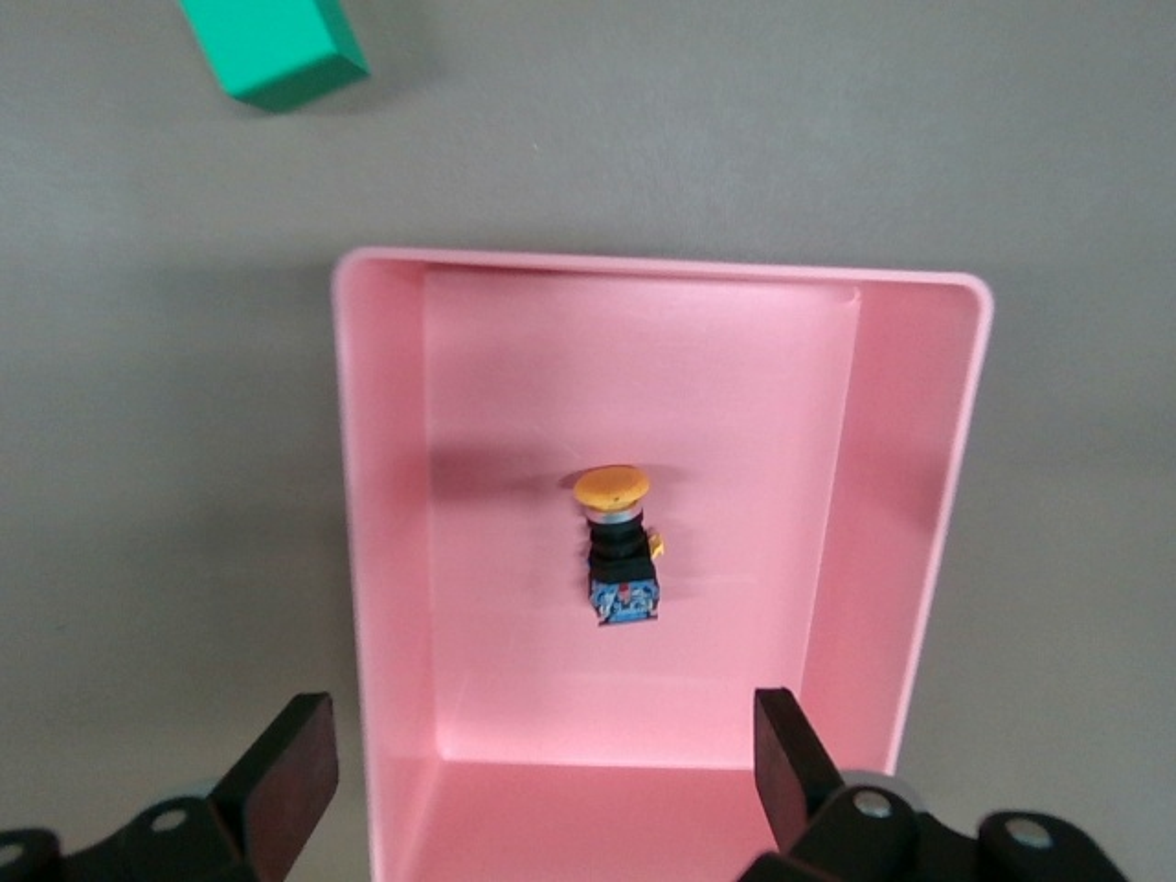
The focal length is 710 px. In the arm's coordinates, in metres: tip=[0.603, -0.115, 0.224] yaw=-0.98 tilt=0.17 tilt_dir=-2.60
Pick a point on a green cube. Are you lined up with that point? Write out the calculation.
Green cube: pixel (280, 54)
Going straight down, the gripper lands at: (570, 432)
Offset right in the picture: about -0.115 m
Offset up in the picture: about 0.177 m
Picture right, in the arm's axes = (cos(yaw), sin(yaw)) = (cos(-0.98), sin(-0.98)) = (0.557, -0.830)
Picture up, in the arm's axes = (-sin(yaw), cos(yaw)) = (0.830, 0.557)
Move = offset right * picture right + offset up * picture up = -0.115 * (0.557, -0.830) + 0.177 * (0.830, 0.557) = (0.083, 0.194) m
Target = tip + move = (0.603, -0.115) + (0.083, 0.194) = (0.686, 0.079) m
Distance to move = sqrt(0.083^2 + 0.194^2) = 0.211 m
Lined up (within 0.02 m)? 0.211 >= 0.02, so no
